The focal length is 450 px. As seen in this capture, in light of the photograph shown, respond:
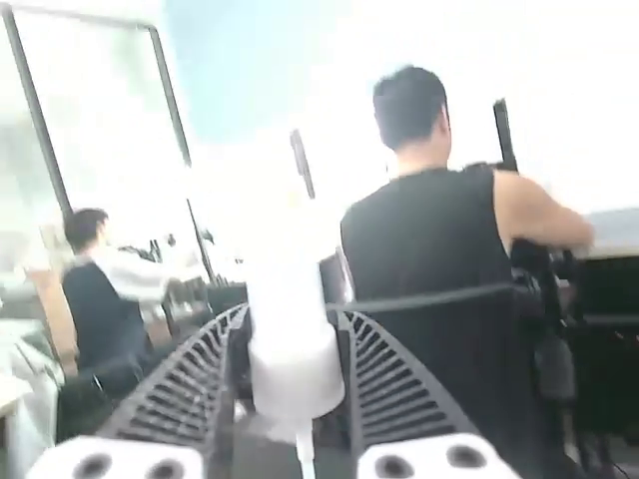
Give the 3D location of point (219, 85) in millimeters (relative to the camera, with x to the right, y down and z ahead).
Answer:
(-640, -1010, 3092)

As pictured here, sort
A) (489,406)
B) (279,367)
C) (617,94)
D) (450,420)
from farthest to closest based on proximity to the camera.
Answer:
1. (617,94)
2. (489,406)
3. (279,367)
4. (450,420)

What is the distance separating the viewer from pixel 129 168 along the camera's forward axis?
10.486 feet

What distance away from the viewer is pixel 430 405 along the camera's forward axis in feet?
0.295

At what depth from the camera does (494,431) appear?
2.615 feet

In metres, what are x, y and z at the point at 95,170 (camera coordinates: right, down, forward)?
(-1.456, -0.425, 3.044)

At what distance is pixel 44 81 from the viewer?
9.441ft

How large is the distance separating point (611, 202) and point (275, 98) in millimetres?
1876

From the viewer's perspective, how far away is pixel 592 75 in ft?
5.820

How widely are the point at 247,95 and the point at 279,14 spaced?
0.525 metres

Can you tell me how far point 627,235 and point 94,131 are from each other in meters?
3.040

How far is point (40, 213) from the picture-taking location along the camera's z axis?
9.186 ft

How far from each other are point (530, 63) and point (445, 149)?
1248 millimetres

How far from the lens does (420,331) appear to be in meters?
0.801

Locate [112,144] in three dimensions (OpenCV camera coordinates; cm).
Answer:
(-138.5, -61.7, 313.8)

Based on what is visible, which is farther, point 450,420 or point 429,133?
point 429,133

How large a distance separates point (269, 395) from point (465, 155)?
2.187 m

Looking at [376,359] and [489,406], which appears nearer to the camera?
[376,359]

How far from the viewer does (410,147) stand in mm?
957

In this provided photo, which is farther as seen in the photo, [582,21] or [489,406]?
[582,21]

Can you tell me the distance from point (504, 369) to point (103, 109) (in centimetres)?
311.5

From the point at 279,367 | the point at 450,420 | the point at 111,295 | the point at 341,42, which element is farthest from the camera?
the point at 341,42

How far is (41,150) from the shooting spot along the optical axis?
9.183ft
